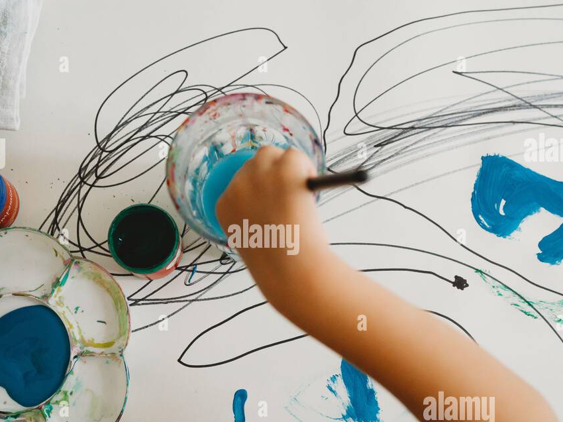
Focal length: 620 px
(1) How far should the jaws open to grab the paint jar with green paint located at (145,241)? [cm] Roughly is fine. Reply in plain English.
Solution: Probably around 5 centimetres.
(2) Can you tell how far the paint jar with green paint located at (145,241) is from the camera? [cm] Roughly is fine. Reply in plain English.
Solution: Roughly 42 centimetres.
